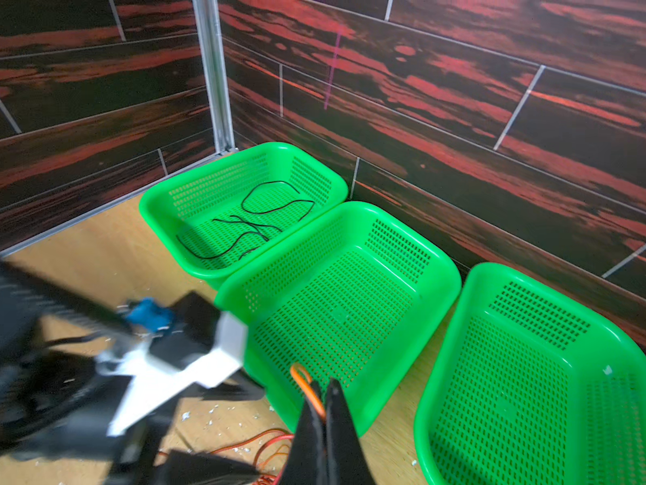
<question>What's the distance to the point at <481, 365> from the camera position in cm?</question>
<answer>46.5</answer>
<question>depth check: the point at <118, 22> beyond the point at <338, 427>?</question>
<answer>Yes</answer>
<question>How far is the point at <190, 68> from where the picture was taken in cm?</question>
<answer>68.3</answer>
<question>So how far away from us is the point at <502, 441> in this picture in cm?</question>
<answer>39.6</answer>
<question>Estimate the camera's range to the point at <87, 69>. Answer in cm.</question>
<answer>53.0</answer>
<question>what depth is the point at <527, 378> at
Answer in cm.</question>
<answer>46.1</answer>
